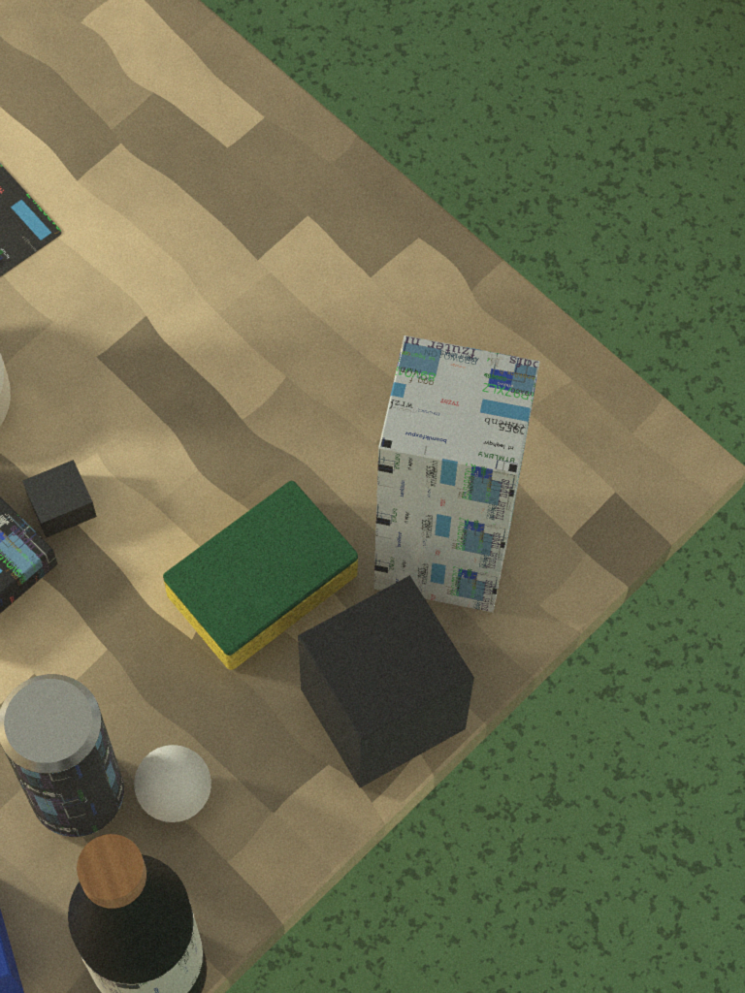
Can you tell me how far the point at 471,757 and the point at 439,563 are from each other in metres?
0.948

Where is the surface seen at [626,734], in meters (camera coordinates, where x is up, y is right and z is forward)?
(-0.238, 0.253, 2.148)

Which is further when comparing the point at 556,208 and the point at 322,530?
the point at 556,208

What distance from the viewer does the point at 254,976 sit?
2.047m

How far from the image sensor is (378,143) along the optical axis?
242.6 centimetres

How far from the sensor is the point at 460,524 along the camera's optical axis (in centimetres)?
116.0

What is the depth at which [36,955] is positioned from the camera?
1184 mm

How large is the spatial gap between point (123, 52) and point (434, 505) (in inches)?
17.93

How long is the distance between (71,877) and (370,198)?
0.473 metres

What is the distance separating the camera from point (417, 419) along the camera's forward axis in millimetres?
1099

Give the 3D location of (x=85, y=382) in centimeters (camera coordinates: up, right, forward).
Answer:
(7.0, -17.7, 132.7)

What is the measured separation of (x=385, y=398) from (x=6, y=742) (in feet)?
1.160

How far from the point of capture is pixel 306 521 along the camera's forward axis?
1256 mm

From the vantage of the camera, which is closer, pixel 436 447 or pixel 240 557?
pixel 436 447

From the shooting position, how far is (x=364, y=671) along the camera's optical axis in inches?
45.45

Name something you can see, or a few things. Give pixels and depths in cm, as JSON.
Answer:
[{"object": "box", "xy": [451, 469], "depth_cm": 109.9}, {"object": "bottle", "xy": [134, 921], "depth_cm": 100.9}]

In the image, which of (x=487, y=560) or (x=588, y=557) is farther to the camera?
(x=588, y=557)

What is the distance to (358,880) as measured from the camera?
2.086 metres
